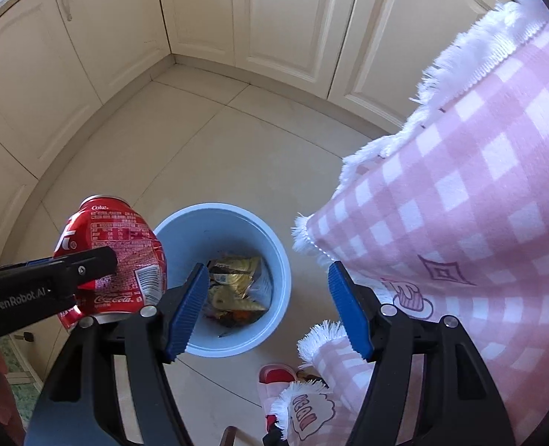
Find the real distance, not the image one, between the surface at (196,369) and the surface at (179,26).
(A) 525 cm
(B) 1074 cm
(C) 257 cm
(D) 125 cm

D

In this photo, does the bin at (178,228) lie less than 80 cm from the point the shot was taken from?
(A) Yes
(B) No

A

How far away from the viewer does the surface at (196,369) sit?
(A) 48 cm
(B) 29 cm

A

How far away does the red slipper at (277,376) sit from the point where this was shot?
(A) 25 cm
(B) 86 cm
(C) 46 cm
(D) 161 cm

C

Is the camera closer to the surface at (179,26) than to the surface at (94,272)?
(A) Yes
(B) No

B

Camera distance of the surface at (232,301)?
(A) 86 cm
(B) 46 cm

B

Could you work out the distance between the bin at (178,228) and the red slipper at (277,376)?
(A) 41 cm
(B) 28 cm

A

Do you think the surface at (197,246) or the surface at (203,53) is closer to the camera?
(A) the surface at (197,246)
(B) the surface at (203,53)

A

